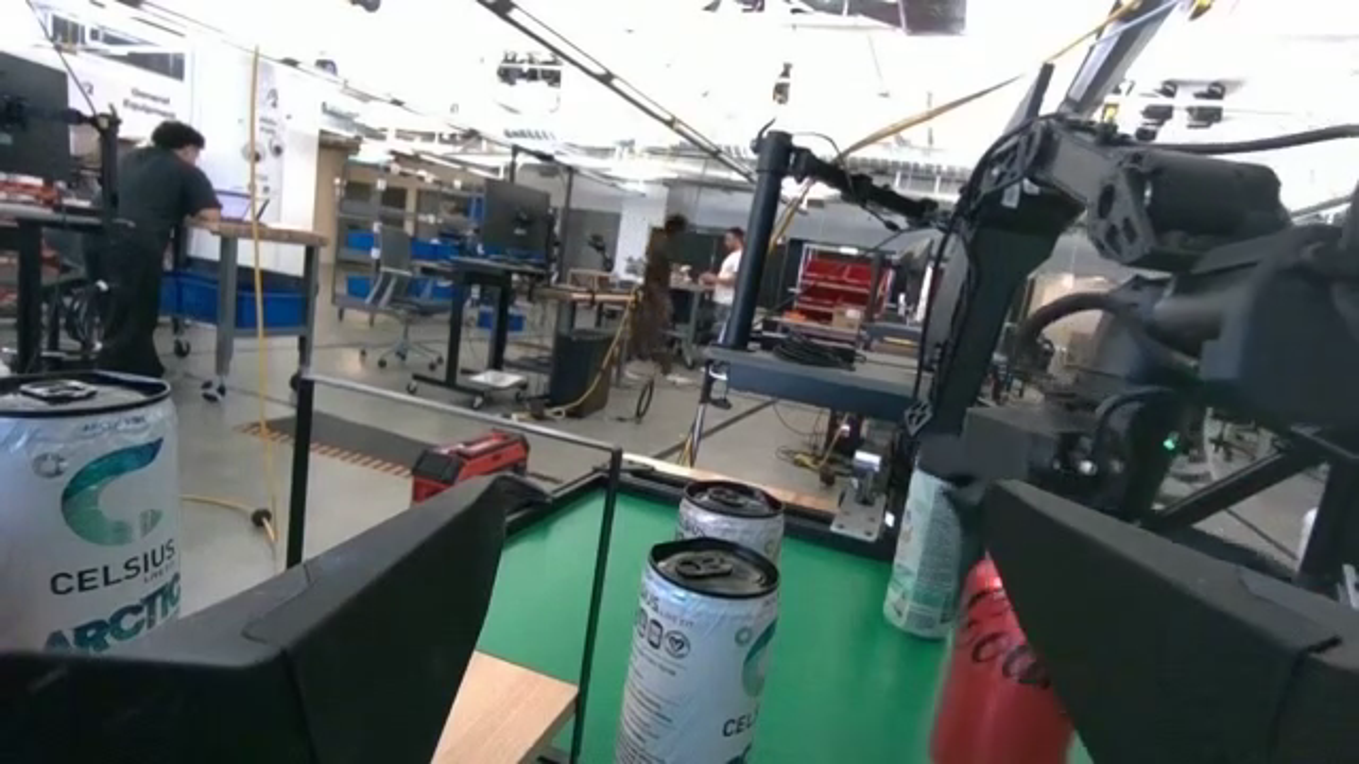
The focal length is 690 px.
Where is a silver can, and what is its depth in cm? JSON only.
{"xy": [710, 582], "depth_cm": 26.3}
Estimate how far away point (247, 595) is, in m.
0.065
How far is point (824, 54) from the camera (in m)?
4.455
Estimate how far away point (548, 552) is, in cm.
62.8
